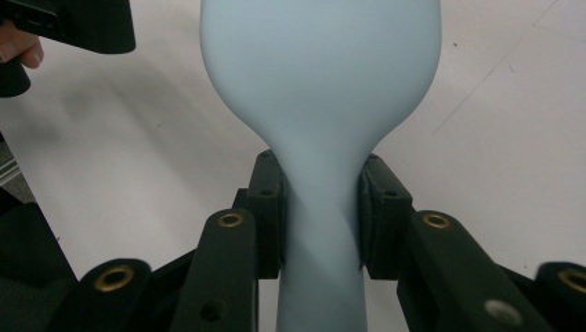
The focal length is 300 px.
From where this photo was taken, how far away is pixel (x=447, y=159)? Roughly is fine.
18 centimeters

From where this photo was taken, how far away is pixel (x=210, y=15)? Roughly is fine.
8 centimeters

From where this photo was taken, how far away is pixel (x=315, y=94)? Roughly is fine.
8 centimeters

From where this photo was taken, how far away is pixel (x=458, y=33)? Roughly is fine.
23 centimeters

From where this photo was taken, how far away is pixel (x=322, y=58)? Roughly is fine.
8 centimeters

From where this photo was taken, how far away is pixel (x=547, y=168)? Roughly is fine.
17 centimeters

